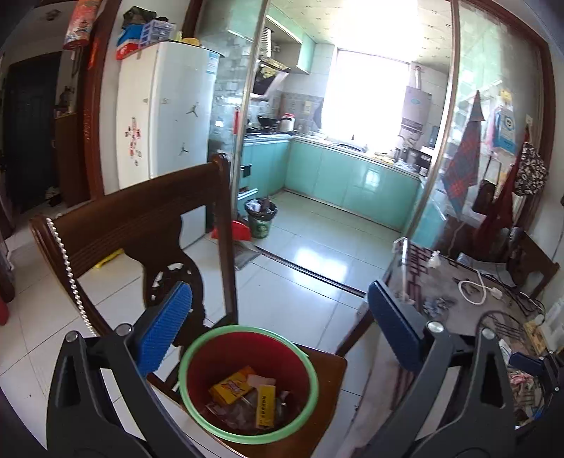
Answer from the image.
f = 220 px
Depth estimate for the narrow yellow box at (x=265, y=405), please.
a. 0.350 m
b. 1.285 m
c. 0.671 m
a
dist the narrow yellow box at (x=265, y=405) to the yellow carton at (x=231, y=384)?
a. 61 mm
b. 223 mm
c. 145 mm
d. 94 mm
d
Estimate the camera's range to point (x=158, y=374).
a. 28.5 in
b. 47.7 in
a
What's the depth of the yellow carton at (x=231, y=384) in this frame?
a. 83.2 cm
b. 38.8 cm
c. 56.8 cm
b
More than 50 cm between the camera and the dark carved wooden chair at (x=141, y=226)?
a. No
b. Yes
a
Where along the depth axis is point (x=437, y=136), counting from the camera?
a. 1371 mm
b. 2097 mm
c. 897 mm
b
